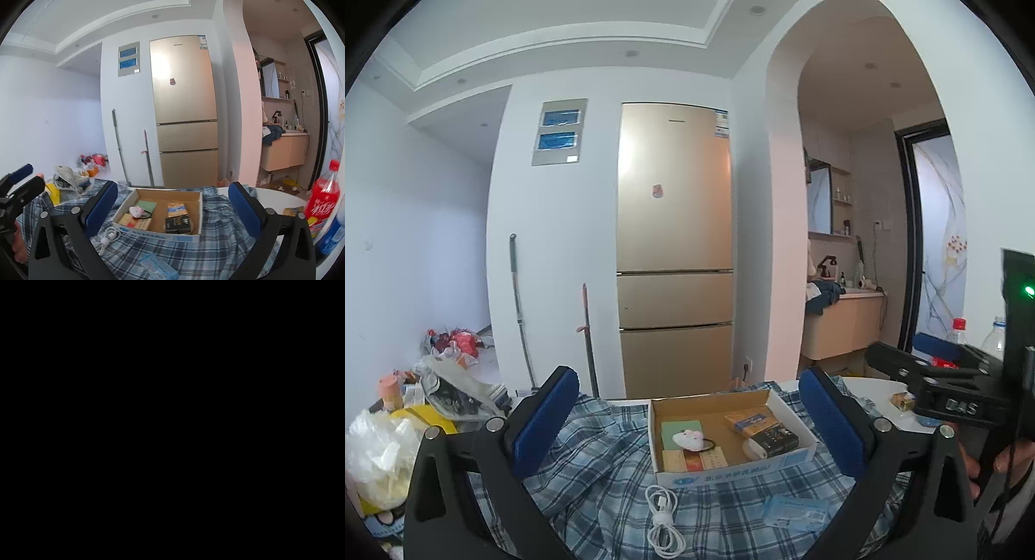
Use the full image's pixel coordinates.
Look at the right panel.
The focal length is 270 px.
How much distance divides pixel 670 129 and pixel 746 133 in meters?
0.691

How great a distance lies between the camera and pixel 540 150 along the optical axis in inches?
53.23

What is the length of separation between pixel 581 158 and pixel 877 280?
94.66 inches

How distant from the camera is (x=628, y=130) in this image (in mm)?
1015

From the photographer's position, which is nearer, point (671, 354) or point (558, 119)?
point (671, 354)

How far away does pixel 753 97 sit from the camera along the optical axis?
1.336m

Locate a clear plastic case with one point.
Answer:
(793, 511)

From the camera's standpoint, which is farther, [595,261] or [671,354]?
[595,261]

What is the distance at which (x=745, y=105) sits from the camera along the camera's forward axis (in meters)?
1.444

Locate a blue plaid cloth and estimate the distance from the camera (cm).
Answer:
[604, 465], 29.6 cm

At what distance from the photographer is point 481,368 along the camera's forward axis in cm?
193.9

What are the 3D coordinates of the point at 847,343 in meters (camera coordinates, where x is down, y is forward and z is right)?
(0.352, 1.543, 1.064)

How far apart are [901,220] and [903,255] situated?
0.896 ft

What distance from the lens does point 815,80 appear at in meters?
1.247

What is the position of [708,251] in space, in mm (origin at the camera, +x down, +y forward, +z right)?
(-178, 1174, 85)

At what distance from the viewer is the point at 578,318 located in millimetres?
1562

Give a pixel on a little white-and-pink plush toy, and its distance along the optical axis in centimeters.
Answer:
(688, 439), 33.3 centimeters

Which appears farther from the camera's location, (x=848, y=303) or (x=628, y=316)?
(x=848, y=303)

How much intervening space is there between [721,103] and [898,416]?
6.806ft

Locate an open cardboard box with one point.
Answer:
(793, 430)

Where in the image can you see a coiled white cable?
(662, 516)

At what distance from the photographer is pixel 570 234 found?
149.0 cm

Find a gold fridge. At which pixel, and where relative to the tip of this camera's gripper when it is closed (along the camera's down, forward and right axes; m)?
(675, 250), offset (-0.209, 1.009, -0.061)
